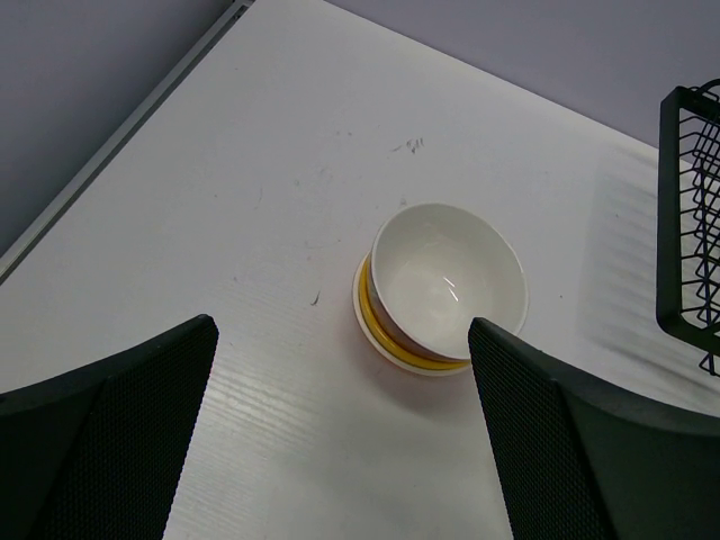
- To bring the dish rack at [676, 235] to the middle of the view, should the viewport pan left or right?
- right
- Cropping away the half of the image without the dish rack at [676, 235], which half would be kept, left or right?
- right
